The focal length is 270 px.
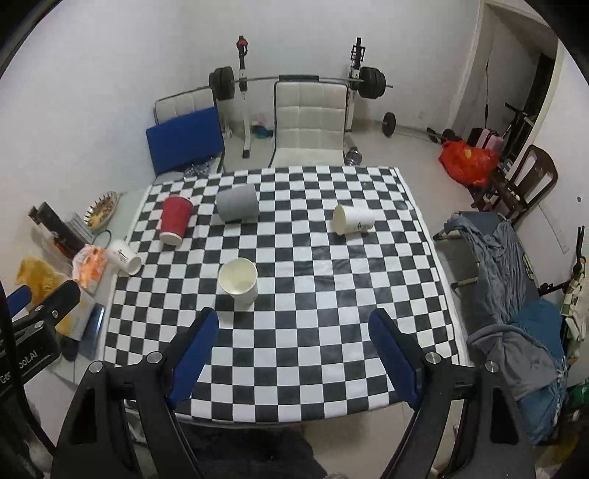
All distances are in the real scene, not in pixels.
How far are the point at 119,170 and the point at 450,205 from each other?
97.04 inches

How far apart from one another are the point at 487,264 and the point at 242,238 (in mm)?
1303

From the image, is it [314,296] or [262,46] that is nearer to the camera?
[314,296]

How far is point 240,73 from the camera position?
1.785 m

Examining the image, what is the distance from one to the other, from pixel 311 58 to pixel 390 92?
94.4 cm

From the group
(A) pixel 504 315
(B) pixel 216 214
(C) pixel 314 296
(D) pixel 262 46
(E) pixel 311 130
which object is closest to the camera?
(C) pixel 314 296

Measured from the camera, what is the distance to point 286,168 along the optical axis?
79.3cm

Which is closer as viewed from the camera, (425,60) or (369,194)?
(369,194)

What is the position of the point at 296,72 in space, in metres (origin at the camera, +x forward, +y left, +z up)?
(2.049, -0.031, 1.765)

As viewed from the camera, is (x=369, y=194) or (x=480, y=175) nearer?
(x=369, y=194)

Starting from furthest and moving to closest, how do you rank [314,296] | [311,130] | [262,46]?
[262,46], [311,130], [314,296]

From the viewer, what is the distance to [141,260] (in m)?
0.610

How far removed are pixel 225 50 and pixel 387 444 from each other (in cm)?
317.0

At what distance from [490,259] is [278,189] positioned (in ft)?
4.041

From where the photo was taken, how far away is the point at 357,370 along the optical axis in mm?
472

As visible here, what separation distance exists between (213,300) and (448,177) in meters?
2.566

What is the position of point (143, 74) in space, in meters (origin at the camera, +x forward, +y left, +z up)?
(1.054, 0.909, 1.082)

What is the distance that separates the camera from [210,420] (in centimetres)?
41.5

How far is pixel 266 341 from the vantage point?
506 mm

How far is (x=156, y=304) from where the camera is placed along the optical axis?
54.3 centimetres

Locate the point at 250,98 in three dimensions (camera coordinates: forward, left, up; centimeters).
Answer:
(223.7, 43.6, 156.7)

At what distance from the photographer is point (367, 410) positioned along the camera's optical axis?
0.424 m

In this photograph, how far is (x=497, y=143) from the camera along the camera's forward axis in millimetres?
1798
